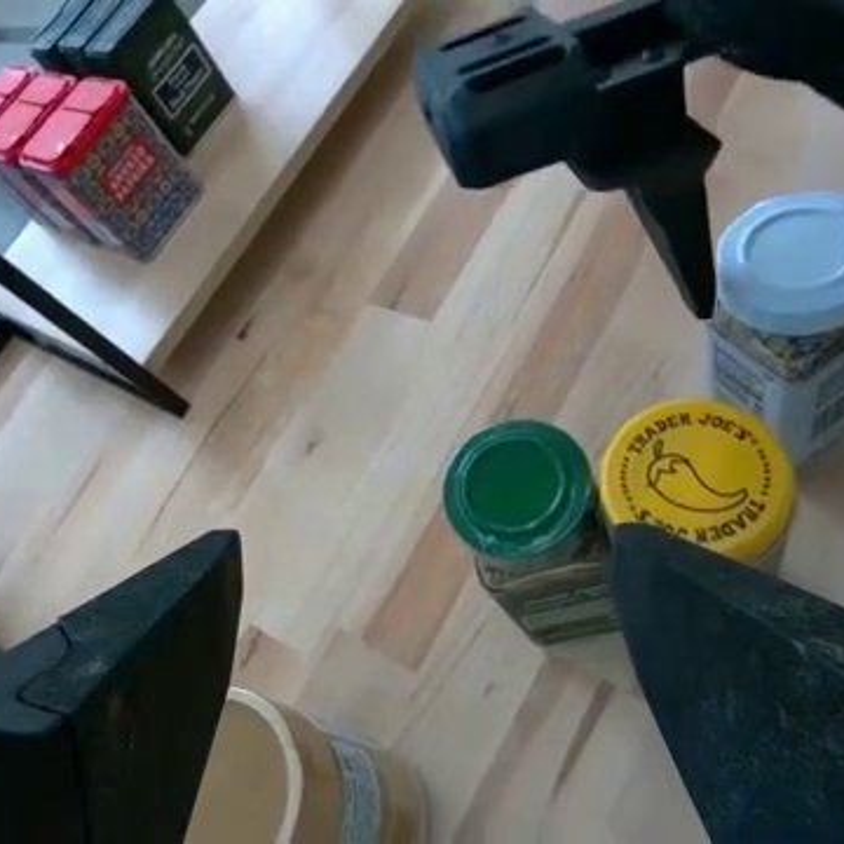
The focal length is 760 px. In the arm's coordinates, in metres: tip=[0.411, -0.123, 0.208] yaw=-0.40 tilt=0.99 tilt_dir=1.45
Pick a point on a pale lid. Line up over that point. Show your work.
Pale lid: pixel (802, 247)
Where the gripper would land: (602, 781)
Offset right in the picture ≈ 0.094 m
Offset up in the picture ≈ 0.122 m
Picture right, in the arm's axes = (cos(yaw), sin(yaw)) = (cos(-0.40), sin(-0.40)) = (0.921, -0.389)
Picture up, in the arm's axes = (-sin(yaw), cos(yaw)) = (0.389, 0.921)
Move = offset right · picture right + offset up · picture up = 0.094 · (0.921, -0.389) + 0.122 · (0.389, 0.921) = (0.134, 0.076) m
Target = tip + move = (0.411, -0.123) + (0.134, 0.076) = (0.545, -0.047) m
Length of the move = √(0.134² + 0.076²) = 0.154 m
Already lined up (within 0.02 m)? 0.154 ≥ 0.02, so no
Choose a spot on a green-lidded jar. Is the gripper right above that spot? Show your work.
Green-lidded jar: pixel (521, 500)
Where the gripper would land: (602, 781)
Offset right in the picture ≈ 0.002 m
Offset up in the picture ≈ 0.060 m
Picture right, in the arm's axes = (cos(yaw), sin(yaw)) = (cos(-0.40), sin(-0.40)) = (0.921, -0.389)
Picture up, in the arm's axes = (-sin(yaw), cos(yaw)) = (0.389, 0.921)
Move = offset right · picture right + offset up · picture up = 0.002 · (0.921, -0.389) + 0.060 · (0.389, 0.921) = (0.025, 0.054) m
Target = tip + move = (0.411, -0.123) + (0.025, 0.054) = (0.436, -0.069) m
Length of the move = √(0.025² + 0.054²) = 0.060 m
Lined up (within 0.02 m)? 0.060 ≥ 0.02, so no
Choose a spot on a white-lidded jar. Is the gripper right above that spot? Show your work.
White-lidded jar: pixel (798, 329)
Where the gripper would land: (602, 781)
Offset right in the picture ≈ 0.087 m
Offset up in the picture ≈ 0.101 m
Picture right, in the arm's axes = (cos(yaw), sin(yaw)) = (cos(-0.40), sin(-0.40)) = (0.921, -0.389)
Picture up, in the arm's axes = (-sin(yaw), cos(yaw)) = (0.389, 0.921)
Move = offset right · picture right + offset up · picture up = 0.087 · (0.921, -0.389) + 0.101 · (0.389, 0.921) = (0.119, 0.059) m
Target = tip + move = (0.411, -0.123) + (0.119, 0.059) = (0.530, -0.064) m
Length of the move = √(0.119² + 0.059²) = 0.133 m
Lined up (within 0.02 m)? 0.133 ≥ 0.02, so no
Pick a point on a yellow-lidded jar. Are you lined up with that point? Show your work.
Yellow-lidded jar: pixel (699, 472)
Where the gripper would land: (602, 781)
Offset right in the picture ≈ 0.050 m
Offset up in the picture ≈ 0.057 m
Picture right, in the arm's axes = (cos(yaw), sin(yaw)) = (cos(-0.40), sin(-0.40)) = (0.921, -0.389)
Picture up, in the arm's axes = (-sin(yaw), cos(yaw)) = (0.389, 0.921)
Move = offset right · picture right + offset up · picture up = 0.050 · (0.921, -0.389) + 0.057 · (0.389, 0.921) = (0.068, 0.033) m
Target = tip + move = (0.411, -0.123) + (0.068, 0.033) = (0.479, -0.090) m
Length of the move = √(0.068² + 0.033²) = 0.076 m
Lined up (within 0.02 m)? 0.076 ≥ 0.02, so no
